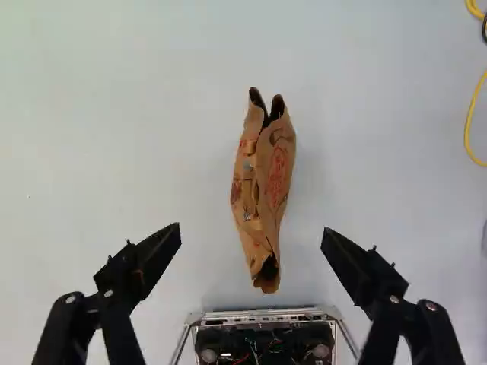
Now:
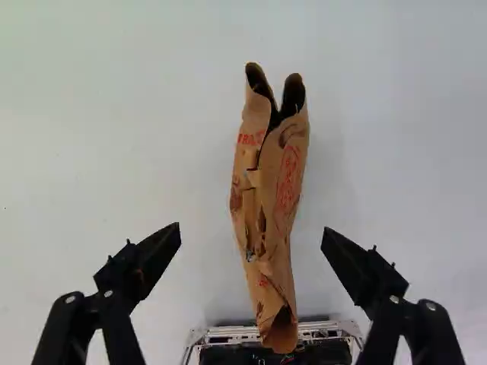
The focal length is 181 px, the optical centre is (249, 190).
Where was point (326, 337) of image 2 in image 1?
[311, 320]
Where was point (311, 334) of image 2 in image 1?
[298, 318]
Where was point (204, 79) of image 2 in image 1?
[215, 97]
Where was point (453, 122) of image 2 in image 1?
[413, 137]
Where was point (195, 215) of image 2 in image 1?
[201, 207]
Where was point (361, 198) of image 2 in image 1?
[340, 198]
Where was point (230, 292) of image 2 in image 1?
[227, 280]
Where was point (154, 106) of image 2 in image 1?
[174, 116]
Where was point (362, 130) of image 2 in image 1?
[339, 142]
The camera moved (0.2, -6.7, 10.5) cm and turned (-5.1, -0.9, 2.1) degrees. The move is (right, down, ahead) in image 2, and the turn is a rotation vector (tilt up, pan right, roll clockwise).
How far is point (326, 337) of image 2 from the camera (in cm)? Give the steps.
In image 1: (311, 320)
Lens distortion: small
Without the rotation = (311, 320) rotated by (5.1, 0.9, -2.1) degrees = (315, 295)
Disparity in y = 295 - 337 = -42 px
Pixels from centre = 295 - 190 = 105 px
Depth = (focal length * move down - pixels from centre * move ahead) / disparity = (181 * (-6.7) - 105 * 10.5) / (-42) = (-1212.7 - 1102.5) / (-42) = -2315.2 / (-42) = 55.1 cm
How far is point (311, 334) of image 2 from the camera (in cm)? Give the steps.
In image 1: (298, 318)
Lens distortion: small
Without the rotation = (298, 318) rotated by (5.1, 0.9, -2.1) degrees = (302, 294)
Disparity in y = 294 - 334 = -40 px
Pixels from centre = 294 - 190 = 104 px
Depth = (focal length * move down - pixels from centre * move ahead) / disparity = (181 * (-6.7) - 104 * 10.5) / (-40) = (-1212.7 - 1092) / (-40) = -2304.7 / (-40) = 57.6 cm
